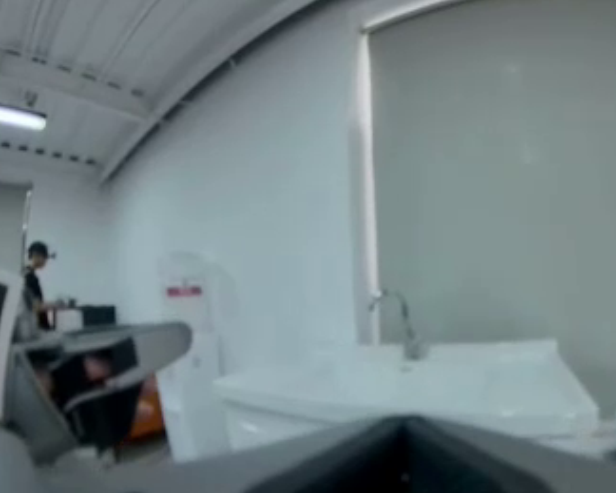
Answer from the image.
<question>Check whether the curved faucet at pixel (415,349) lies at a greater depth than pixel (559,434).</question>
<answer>Yes</answer>
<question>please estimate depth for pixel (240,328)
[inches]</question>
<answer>Roughly 64.9 inches</answer>
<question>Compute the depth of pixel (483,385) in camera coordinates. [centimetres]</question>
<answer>Roughly 55.0 centimetres</answer>
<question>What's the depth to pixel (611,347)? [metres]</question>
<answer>Roughly 0.601 metres</answer>
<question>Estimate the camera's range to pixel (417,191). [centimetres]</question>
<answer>Roughly 120.3 centimetres</answer>
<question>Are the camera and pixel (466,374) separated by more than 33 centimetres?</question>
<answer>Yes</answer>
